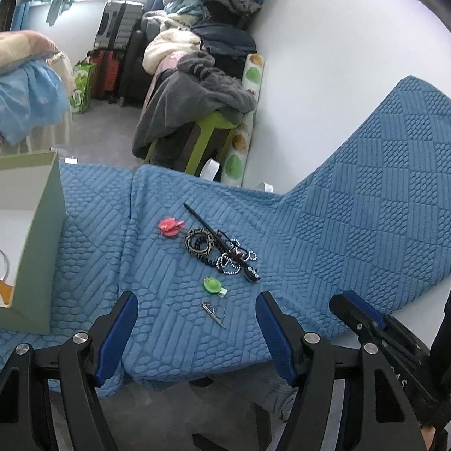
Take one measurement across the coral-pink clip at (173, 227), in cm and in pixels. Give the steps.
Physical size: about 4.0 cm
Edges: (158, 227), (184, 227)
Apparent size = 184 - 158 = 26 px
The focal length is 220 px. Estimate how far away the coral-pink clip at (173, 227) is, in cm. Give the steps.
Distance = focal length * physical size / apparent size = 220 * 4.0 / 26 = 33.8 cm
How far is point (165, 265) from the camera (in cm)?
29.6
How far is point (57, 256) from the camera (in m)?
0.240
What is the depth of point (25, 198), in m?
0.230
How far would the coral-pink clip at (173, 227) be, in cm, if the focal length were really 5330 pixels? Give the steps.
Distance = focal length * physical size / apparent size = 5330 * 4.0 / 26 = 820.0 cm
